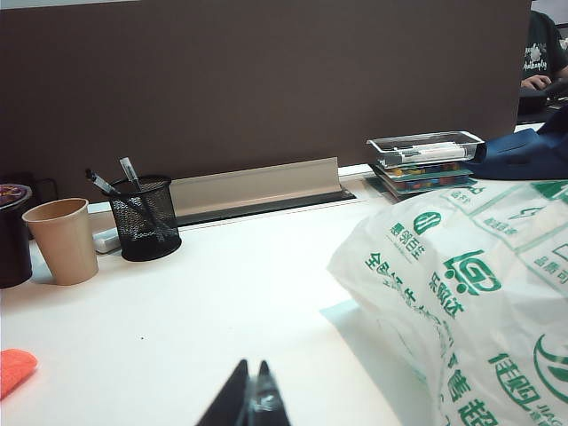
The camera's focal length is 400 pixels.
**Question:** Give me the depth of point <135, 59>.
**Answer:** 66.3cm

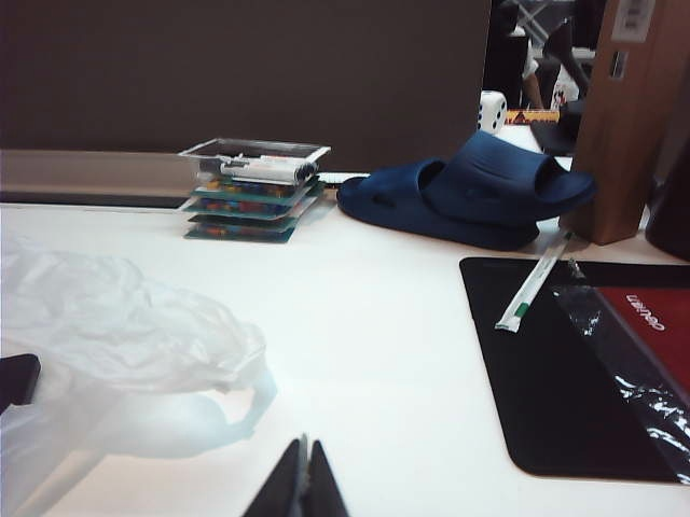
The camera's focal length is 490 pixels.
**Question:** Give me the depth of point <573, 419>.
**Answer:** 32.5cm

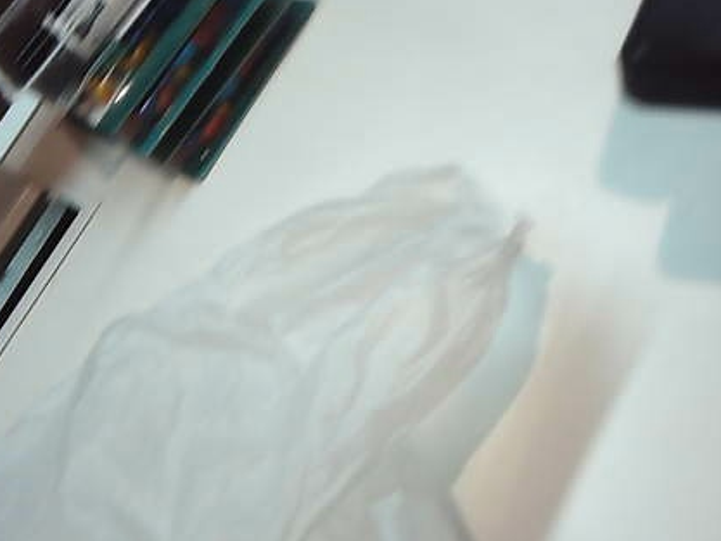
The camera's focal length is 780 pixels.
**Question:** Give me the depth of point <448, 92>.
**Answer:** 37.6cm

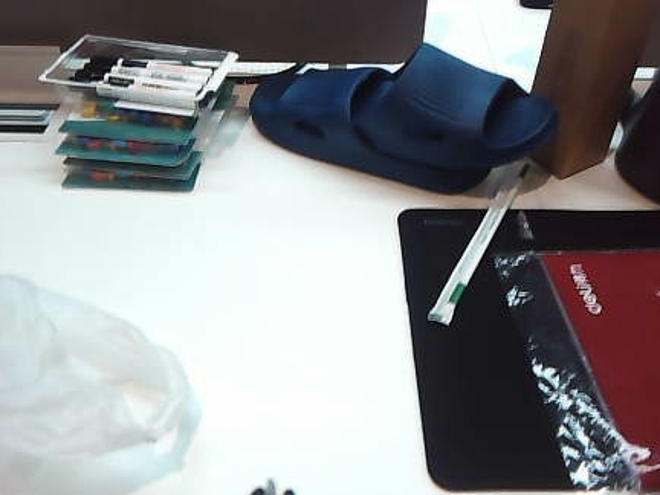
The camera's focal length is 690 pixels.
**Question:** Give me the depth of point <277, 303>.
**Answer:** 57.4cm

